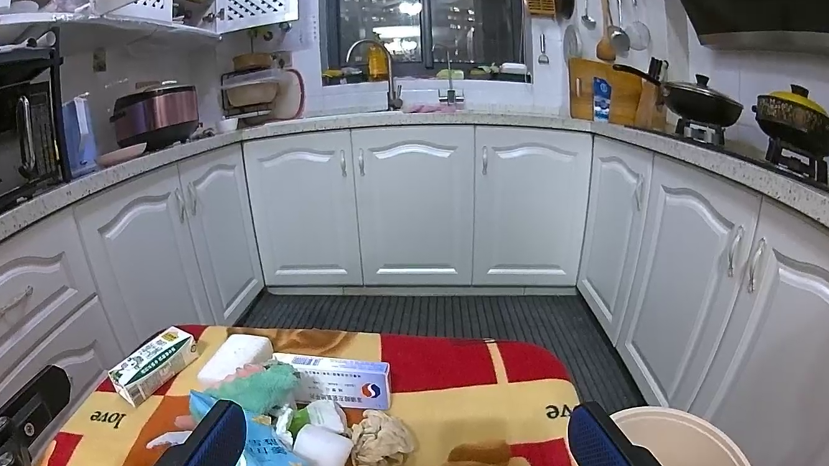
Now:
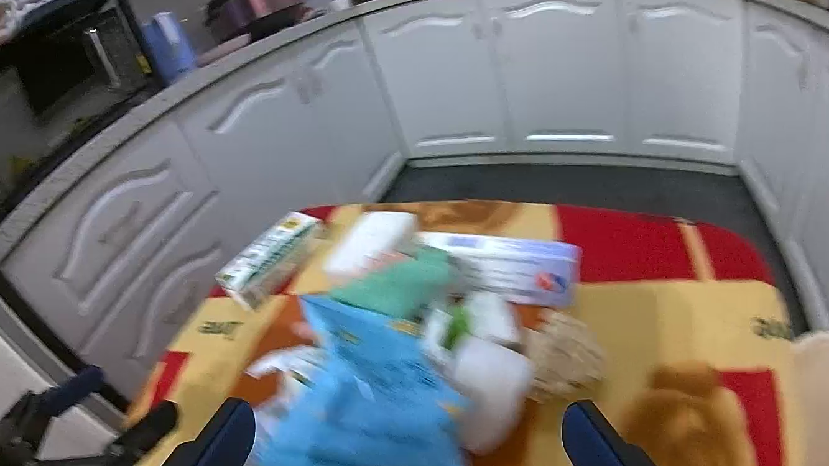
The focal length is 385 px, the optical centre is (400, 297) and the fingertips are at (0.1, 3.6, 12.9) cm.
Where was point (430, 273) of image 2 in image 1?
[283, 381]
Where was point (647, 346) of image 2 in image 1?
[451, 431]
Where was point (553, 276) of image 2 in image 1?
[373, 386]
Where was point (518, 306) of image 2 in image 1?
[345, 409]
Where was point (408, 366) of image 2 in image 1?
[268, 443]
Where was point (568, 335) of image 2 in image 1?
[381, 425]
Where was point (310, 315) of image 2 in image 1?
[195, 404]
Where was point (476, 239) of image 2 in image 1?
[316, 359]
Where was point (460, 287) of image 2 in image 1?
[304, 396]
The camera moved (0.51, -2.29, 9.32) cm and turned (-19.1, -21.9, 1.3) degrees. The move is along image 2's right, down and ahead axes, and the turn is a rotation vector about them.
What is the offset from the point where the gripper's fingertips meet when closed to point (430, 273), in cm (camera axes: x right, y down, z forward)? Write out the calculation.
Match in image 1: (283, 381)
Lens distortion: too large to triangulate
Depth ≈ 22.2 cm
Right of the camera = (x - centre x) × depth / focal length = (430 - 400) × 22.2 / 385 = 1.7 cm
Down from the camera = (y - centre y) × depth / focal length = (273 - 297) × 22.2 / 385 = -1.4 cm
Offset = (right, down, depth) - fingertips = (1.7, -1.4, 22.2) - (0.1, 3.6, 12.9) = (1.6, -5.0, 9.3) cm
Would the fingertips close on that exact spot? no
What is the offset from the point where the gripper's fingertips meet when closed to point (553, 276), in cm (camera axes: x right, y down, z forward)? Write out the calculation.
Match in image 1: (373, 386)
Lens distortion: too large to triangulate
Depth ≈ 25.5 cm
Right of the camera ≈ 10.7 cm
Down from the camera ≈ -1.5 cm
Offset = (right, down, depth) - fingertips = (10.7, -1.5, 25.5) - (0.1, 3.6, 12.9) = (10.6, -5.1, 12.6) cm
Would the fingertips close on that exact spot? no
